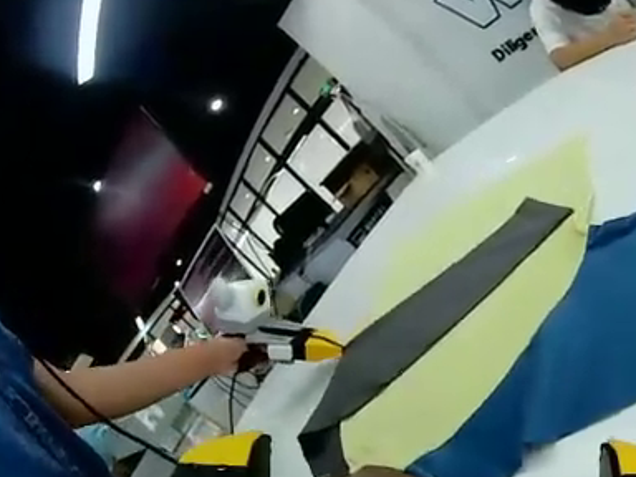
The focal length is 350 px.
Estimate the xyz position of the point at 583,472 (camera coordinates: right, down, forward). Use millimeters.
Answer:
(108, 102, 92)

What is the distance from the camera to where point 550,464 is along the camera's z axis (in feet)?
0.364

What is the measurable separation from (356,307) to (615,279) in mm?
462

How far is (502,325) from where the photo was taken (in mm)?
229

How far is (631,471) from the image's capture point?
0.048 m

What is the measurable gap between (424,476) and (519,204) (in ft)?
1.077

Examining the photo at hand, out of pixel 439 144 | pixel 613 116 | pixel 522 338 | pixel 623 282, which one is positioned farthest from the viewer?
pixel 439 144

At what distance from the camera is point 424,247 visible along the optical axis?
1.765 feet

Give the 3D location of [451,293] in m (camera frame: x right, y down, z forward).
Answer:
(0.138, 0.058, 0.342)

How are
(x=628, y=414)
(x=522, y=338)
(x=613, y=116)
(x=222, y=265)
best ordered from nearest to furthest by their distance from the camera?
(x=628, y=414) < (x=522, y=338) < (x=613, y=116) < (x=222, y=265)

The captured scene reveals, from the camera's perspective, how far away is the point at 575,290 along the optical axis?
7.29 inches

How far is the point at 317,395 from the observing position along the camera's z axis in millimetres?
439

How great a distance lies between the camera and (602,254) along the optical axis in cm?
18.5

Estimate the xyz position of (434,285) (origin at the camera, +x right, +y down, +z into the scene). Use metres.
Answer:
(0.138, 0.056, 0.395)

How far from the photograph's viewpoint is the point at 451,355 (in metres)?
0.257

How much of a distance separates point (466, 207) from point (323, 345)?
0.307 meters

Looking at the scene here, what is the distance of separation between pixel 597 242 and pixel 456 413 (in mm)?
165

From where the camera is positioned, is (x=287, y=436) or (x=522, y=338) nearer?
(x=522, y=338)

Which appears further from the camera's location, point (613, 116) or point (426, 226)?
point (426, 226)

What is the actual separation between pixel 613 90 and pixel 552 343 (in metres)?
0.512

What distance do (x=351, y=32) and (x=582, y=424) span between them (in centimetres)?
332.9

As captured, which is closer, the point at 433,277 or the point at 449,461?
the point at 449,461

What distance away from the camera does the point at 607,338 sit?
13.5cm
